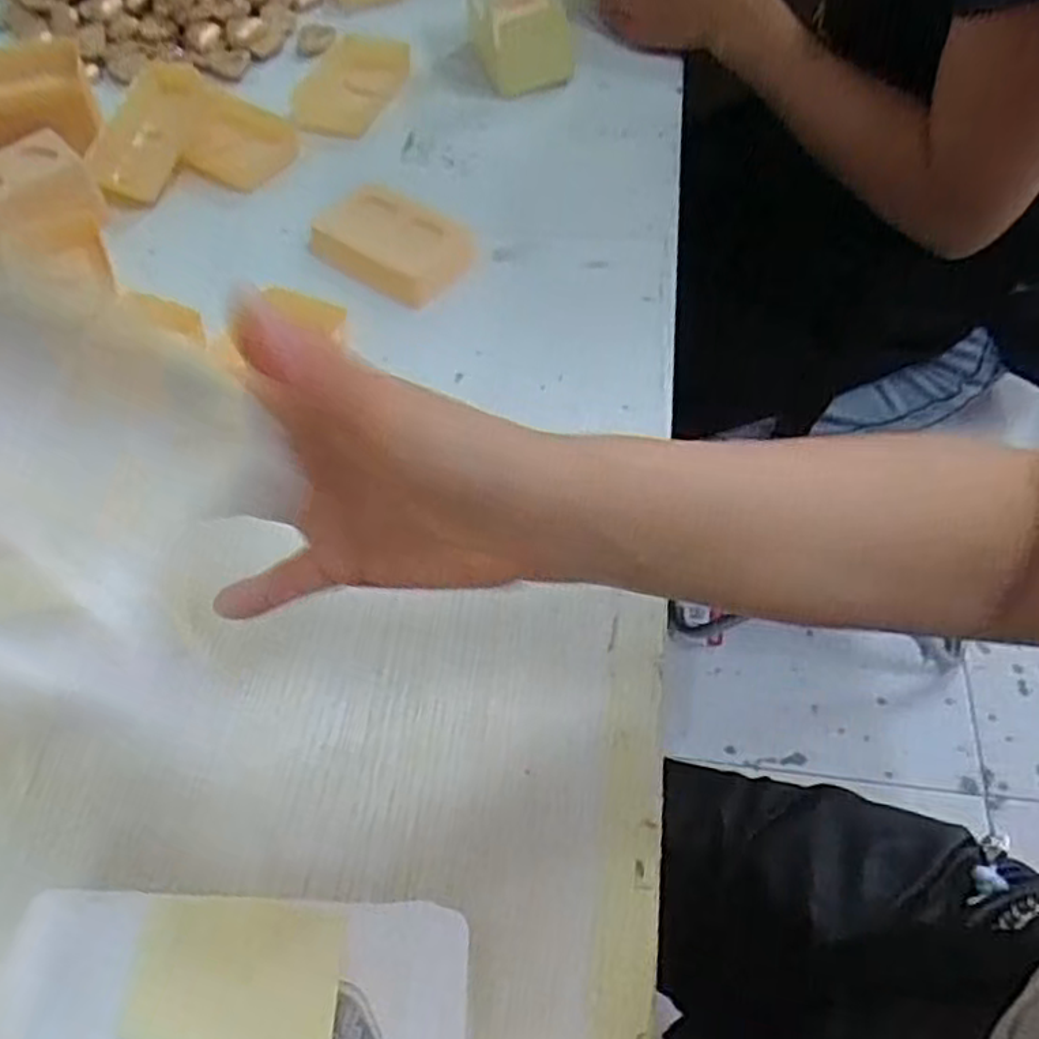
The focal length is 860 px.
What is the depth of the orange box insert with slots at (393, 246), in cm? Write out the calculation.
Opposite edges: (323, 211), (459, 278)
True span ≈ 10.0 cm
Span in the image = √((459 − 323)² + (278 − 211)²) = 152 px
Depth = focal length × true span ÷ span in the image = 860 × 10.0 ÷ 152 = 56.6 cm
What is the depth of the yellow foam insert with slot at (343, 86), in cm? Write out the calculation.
Opposite edges: (389, 38), (310, 132)
True span ≈ 9.7 cm
Span in the image = √((389 − 310)² + (132 − 38)²) = 123 px
Depth = focal length × true span ÷ span in the image = 860 × 9.7 ÷ 123 = 67.8 cm
